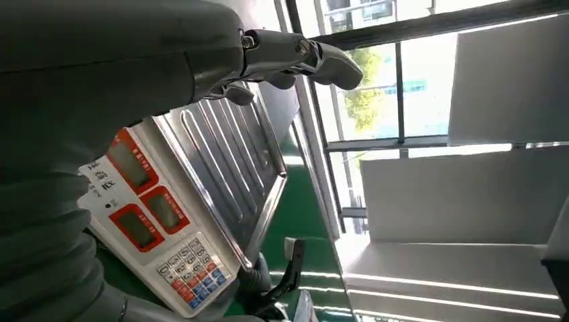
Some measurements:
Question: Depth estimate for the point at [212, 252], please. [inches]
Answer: 17.9 in

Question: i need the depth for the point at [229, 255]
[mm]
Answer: 486 mm

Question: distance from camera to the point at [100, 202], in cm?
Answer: 32.5 cm

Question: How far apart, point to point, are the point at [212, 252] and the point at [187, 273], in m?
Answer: 0.046 m

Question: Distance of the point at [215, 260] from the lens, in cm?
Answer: 46.2 cm

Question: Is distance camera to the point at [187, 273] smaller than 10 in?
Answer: no

